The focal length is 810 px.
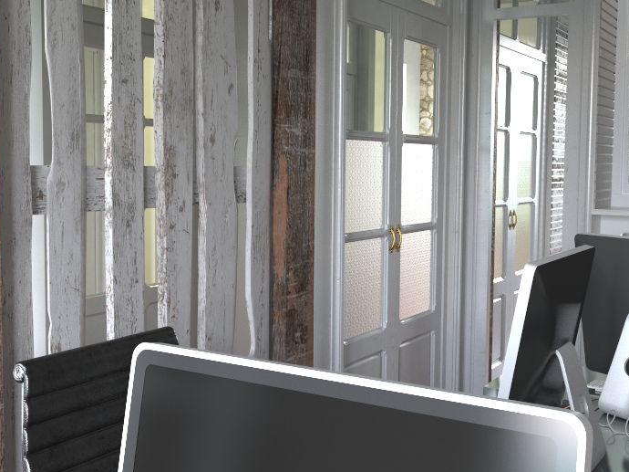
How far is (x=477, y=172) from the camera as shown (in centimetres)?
406

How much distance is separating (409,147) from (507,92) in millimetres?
1327

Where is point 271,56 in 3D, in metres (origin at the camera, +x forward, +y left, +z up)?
(2.73, 0.15, 0.61)

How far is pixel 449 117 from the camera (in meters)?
3.96

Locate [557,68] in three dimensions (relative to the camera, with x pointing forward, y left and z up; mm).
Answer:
(5292, -1623, 1121)

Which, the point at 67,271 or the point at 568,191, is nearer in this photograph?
the point at 67,271

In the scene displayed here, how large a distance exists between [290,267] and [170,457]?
1.97 meters

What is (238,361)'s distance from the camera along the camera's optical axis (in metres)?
0.80

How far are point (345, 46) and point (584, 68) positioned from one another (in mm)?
1367

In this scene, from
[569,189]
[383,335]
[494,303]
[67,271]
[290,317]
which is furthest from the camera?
[494,303]

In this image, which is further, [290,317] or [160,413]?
[290,317]

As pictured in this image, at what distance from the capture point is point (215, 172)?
8.24ft

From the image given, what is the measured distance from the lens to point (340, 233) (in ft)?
9.93

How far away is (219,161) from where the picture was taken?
8.27 feet

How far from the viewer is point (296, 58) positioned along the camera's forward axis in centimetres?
276

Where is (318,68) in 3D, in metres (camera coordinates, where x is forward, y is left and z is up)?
(2.88, -0.02, 0.60)

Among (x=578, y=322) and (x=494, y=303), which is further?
(x=494, y=303)

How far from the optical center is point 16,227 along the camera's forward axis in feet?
6.31

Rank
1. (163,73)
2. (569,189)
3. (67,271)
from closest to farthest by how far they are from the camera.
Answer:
1. (67,271)
2. (163,73)
3. (569,189)

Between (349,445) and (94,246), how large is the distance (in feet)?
15.5

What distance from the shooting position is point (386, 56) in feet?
11.3

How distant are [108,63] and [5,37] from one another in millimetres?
318

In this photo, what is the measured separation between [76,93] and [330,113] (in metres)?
1.13
